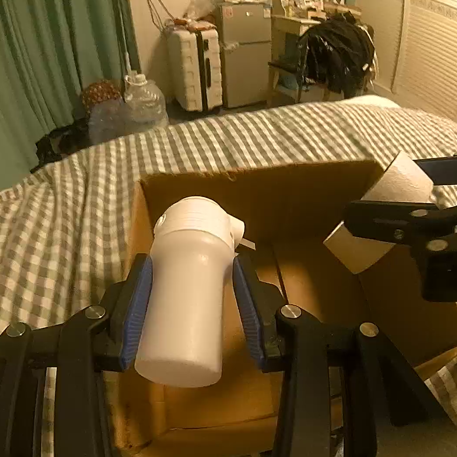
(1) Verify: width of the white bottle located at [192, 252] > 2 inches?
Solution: no
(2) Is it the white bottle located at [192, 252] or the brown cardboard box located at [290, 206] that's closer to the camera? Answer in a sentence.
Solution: In the depth comparison of the white bottle located at [192, 252] and the brown cardboard box located at [290, 206], the closer one is the white bottle.
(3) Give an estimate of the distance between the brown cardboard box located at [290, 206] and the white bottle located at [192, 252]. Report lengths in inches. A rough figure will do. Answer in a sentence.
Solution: The segment joining the brown cardboard box located at [290, 206] and the white bottle located at [192, 252] has a length of 6 inches.
